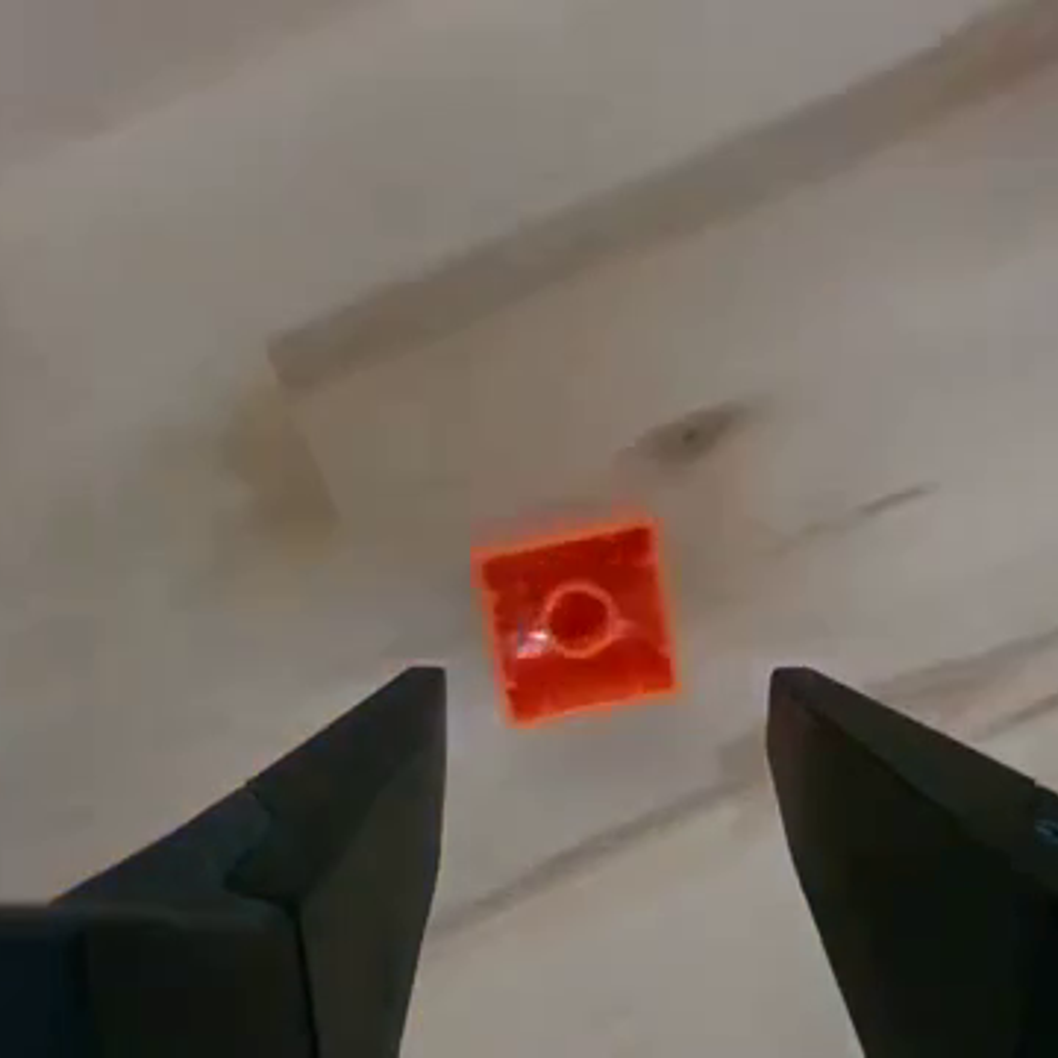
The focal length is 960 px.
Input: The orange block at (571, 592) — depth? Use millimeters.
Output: Its depth is about 164mm.
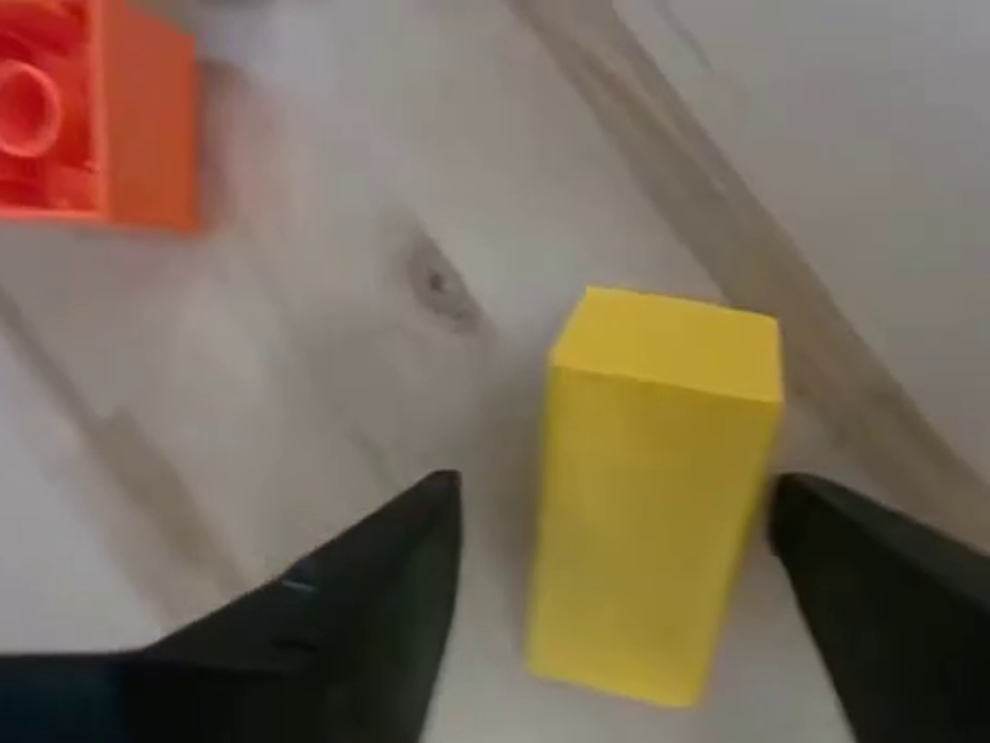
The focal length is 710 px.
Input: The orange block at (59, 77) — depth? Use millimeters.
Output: Its depth is about 96mm.
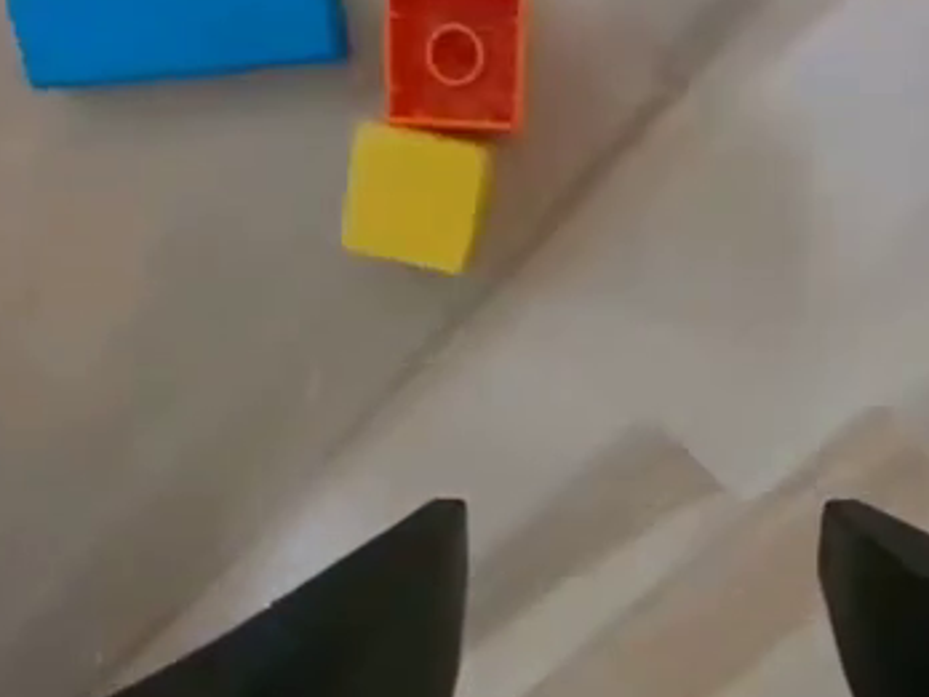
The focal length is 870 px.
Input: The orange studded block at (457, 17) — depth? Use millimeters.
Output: Its depth is about 193mm.
